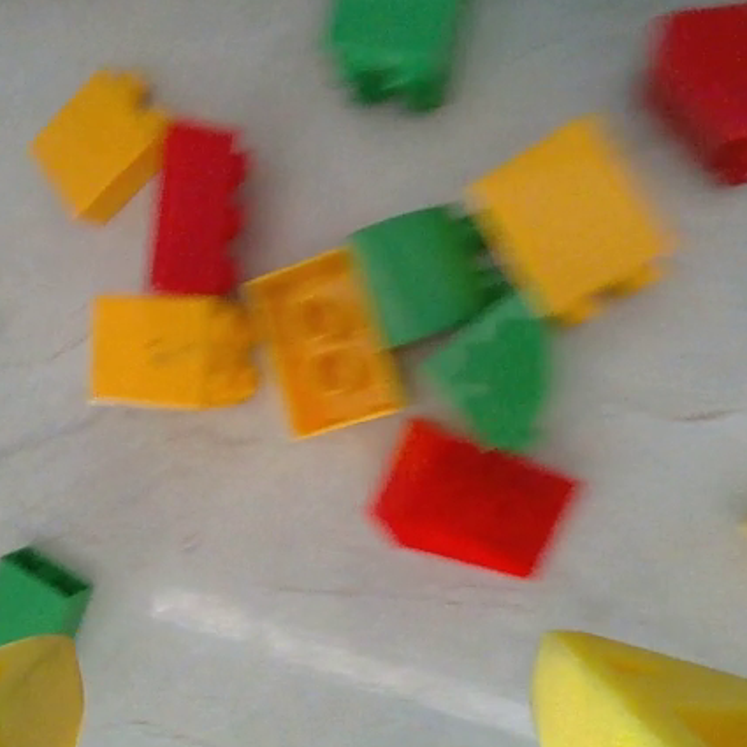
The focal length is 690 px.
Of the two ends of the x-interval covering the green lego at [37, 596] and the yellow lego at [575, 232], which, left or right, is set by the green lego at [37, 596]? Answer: left
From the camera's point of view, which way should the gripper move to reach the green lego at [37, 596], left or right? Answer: left
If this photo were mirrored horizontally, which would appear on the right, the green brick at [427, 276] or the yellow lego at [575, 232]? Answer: the green brick
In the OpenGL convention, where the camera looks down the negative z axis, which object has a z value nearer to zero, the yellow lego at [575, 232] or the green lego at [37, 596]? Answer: the yellow lego
